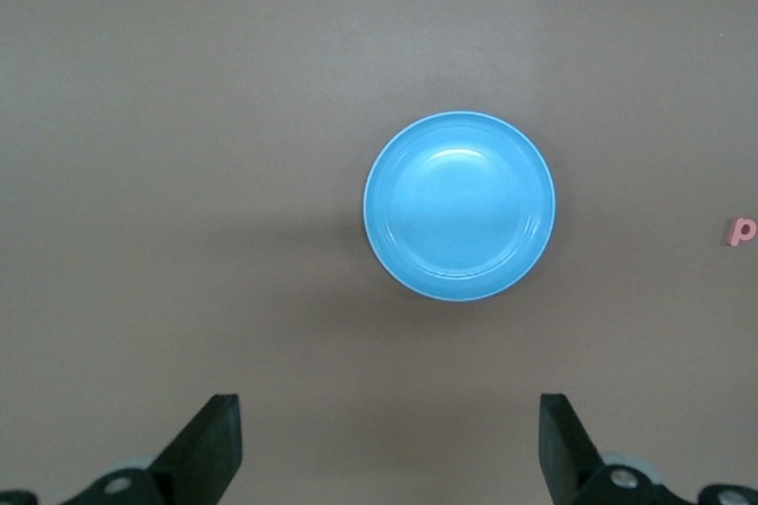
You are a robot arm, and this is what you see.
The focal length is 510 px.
What lateral and vertical jog brings the TCP onto the line toward the blue plate at (458, 203)?
1: right: 2 in and up: 2 in
2: left: 2 in and down: 2 in
3: left: 2 in and up: 2 in
4: right: 2 in and down: 2 in
1
tcp to the blue plate at (458, 203) along the approach axis, how far
1: 7 in
2: 15 in
2
